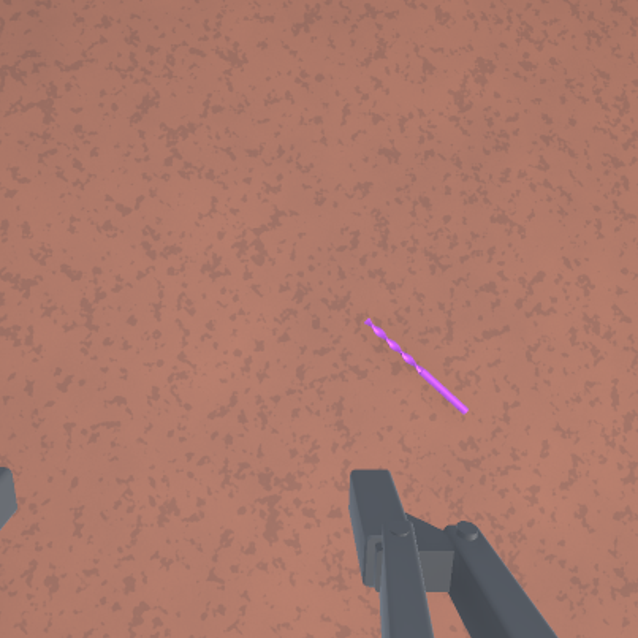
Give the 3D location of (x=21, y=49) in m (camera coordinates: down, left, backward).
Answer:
(-0.116, 0.129, -0.209)

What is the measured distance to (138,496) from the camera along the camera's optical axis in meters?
0.190

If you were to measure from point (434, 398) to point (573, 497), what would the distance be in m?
0.070

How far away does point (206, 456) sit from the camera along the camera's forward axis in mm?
195

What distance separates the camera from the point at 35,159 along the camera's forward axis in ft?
0.667

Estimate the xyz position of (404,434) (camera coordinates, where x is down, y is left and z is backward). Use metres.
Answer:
(0.047, -0.035, -0.207)

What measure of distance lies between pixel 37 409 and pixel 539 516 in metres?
0.206

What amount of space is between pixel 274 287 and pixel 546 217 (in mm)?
127

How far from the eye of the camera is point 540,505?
8.30 inches

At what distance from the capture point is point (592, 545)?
21.1cm

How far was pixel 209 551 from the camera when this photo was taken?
0.624ft

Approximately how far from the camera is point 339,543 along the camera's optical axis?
0.197m

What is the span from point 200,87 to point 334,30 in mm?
68

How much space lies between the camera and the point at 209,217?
21.0cm

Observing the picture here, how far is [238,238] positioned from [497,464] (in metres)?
0.143

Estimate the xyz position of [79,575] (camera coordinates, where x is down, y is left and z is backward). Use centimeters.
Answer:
(9.6, 9.0, -18.3)

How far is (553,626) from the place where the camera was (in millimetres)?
204
